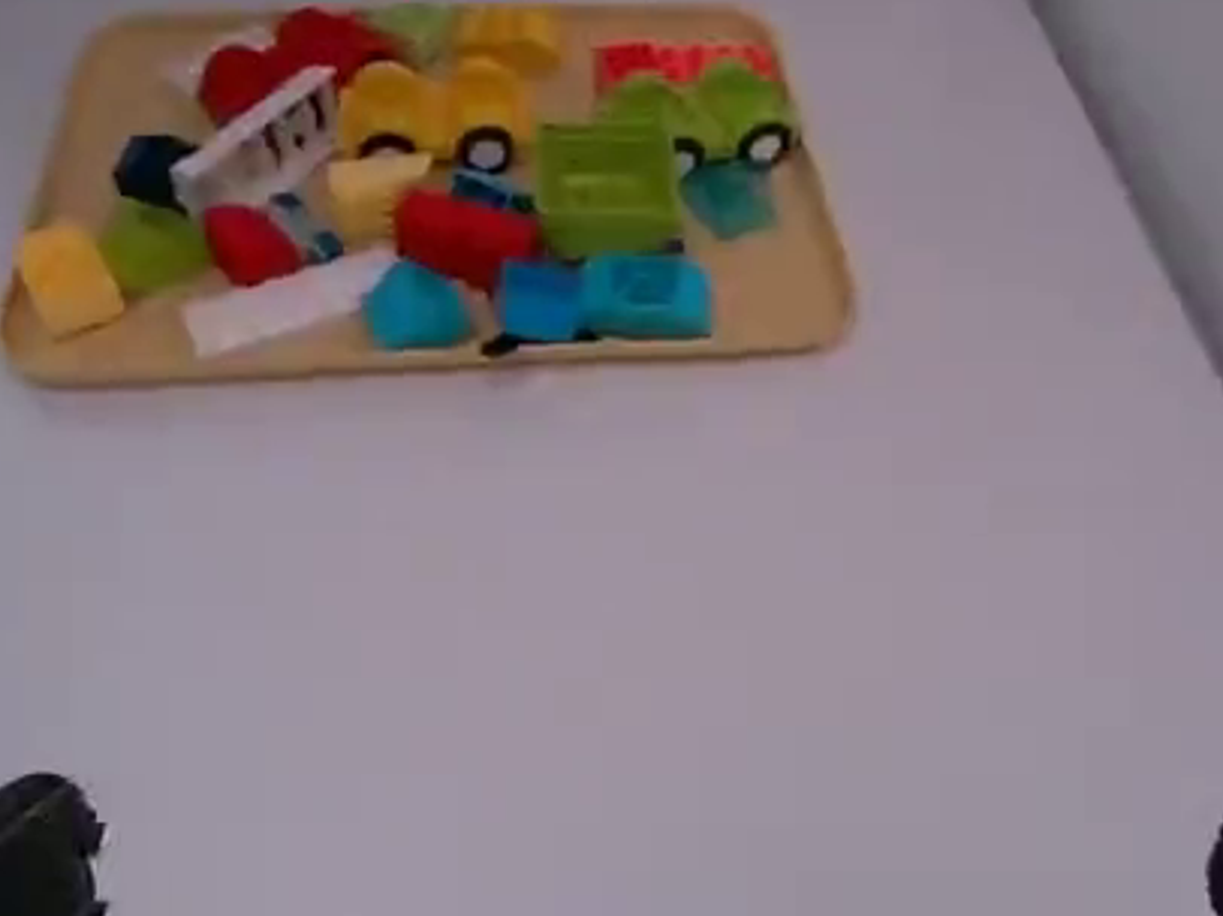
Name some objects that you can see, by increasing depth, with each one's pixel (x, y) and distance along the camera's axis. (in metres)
- yellow toy block: [70, 290], 0.502 m
- blue toy block: [414, 305], 0.505 m
- blue toy block: [537, 302], 0.506 m
- green toy block: [149, 248], 0.519 m
- red toy block: [248, 248], 0.521 m
- blue toy block: [649, 296], 0.522 m
- red toy block: [471, 242], 0.525 m
- blue toy block: [143, 173], 0.533 m
- blue toy block: [314, 242], 0.538 m
- yellow toy block: [362, 194], 0.542 m
- blue toy block: [465, 185], 0.551 m
- green toy block: [606, 185], 0.558 m
- wooden tray: [787, 287], 0.561 m
- blue toy block: [733, 200], 0.587 m
- yellow toy car: [477, 119], 0.589 m
- green toy block: [694, 137], 0.590 m
- red toy block: [239, 76], 0.592 m
- red toy block: [676, 61], 0.641 m
- green toy block: [423, 31], 0.646 m
- yellow toy block: [522, 37], 0.647 m

